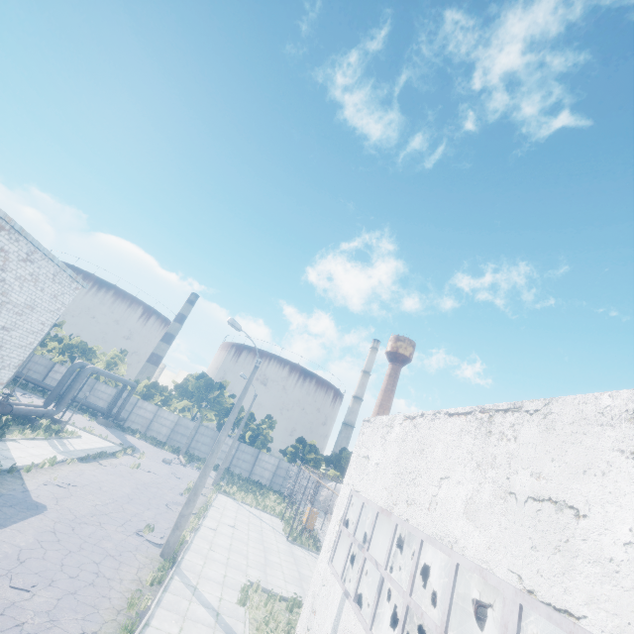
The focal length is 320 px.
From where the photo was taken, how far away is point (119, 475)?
20.6 m

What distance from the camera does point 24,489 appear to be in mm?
13453

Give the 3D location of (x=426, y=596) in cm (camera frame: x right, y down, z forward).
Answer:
(407, 1039, 1177)

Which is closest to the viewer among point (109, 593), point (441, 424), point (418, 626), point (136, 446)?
point (441, 424)

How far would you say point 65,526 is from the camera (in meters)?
12.0

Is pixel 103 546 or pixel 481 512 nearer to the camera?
pixel 481 512

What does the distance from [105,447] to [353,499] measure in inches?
956

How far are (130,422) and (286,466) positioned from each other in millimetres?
21052

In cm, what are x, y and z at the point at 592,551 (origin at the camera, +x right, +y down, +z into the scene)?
(330, 280, 379)

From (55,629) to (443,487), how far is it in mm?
9675

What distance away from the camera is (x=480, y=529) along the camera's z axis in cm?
548

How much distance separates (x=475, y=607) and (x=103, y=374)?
3166 cm

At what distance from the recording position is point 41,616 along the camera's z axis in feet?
25.2

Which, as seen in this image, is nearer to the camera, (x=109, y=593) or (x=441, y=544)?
(x=441, y=544)

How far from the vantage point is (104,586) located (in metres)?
9.66

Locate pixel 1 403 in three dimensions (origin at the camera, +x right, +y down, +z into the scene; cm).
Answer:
(-1952, 536, 1961)

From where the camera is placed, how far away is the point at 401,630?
248 inches

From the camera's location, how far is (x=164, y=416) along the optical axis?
41.8m

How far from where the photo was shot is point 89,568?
403 inches

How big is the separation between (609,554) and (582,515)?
0.47 m

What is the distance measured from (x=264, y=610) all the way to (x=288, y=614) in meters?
1.01

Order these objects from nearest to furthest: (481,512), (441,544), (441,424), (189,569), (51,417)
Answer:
1. (481,512)
2. (441,544)
3. (441,424)
4. (189,569)
5. (51,417)

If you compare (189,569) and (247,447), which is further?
(247,447)
